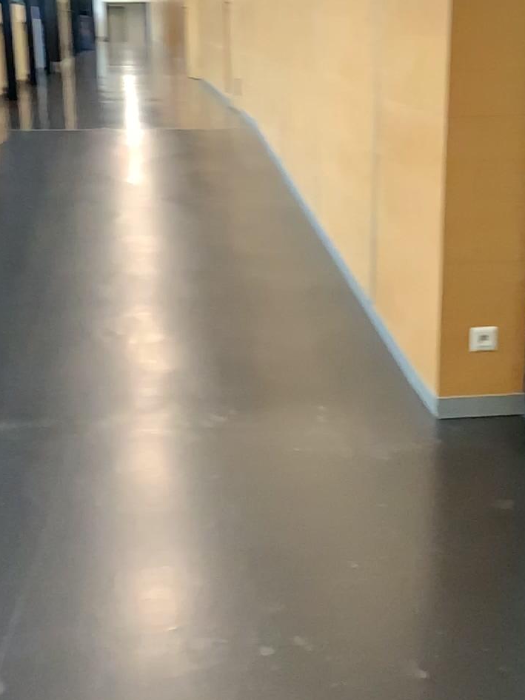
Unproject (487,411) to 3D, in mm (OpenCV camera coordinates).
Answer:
(799, 216, 4156)

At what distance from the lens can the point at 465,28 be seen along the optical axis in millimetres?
3820

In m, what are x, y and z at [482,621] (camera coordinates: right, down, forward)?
(0.52, 0.65, 2.78)

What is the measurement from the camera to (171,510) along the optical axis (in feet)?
11.2

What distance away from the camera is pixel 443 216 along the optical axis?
3973mm

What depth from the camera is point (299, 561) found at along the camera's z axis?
10.2 ft

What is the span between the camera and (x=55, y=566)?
10.1ft

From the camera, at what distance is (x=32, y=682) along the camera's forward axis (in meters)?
2.54

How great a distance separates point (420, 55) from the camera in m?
4.06

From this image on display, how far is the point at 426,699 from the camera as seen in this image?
2467mm

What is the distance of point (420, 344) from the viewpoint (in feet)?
13.9
